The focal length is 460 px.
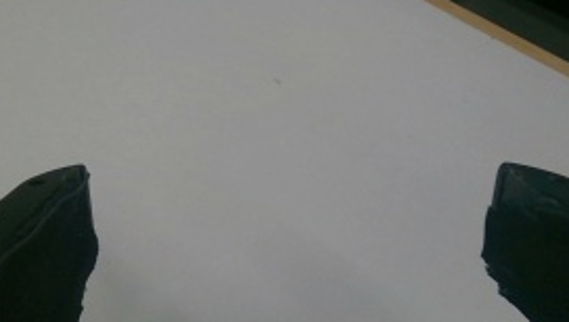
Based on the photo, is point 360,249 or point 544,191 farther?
point 360,249

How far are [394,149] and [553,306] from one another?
0.170 m

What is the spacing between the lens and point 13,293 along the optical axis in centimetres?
6.0

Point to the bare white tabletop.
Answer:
[247, 93]

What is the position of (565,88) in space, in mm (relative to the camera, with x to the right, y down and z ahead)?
(222, -58, 376)

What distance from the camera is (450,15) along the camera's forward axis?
417mm

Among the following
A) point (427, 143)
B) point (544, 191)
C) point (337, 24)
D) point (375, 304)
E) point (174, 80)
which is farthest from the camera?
point (337, 24)

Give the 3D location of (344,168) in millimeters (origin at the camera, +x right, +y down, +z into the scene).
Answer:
(28, 3, 223)

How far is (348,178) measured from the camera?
0.219m

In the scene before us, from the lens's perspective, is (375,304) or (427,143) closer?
(375,304)

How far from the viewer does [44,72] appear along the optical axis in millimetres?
202

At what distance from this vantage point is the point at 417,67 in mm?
323

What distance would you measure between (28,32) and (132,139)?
88mm

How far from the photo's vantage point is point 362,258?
0.617 feet

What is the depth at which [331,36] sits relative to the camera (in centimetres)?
31.7

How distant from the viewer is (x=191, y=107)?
0.716 feet

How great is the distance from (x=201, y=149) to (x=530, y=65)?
12.27 inches

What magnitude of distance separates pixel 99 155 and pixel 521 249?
152mm
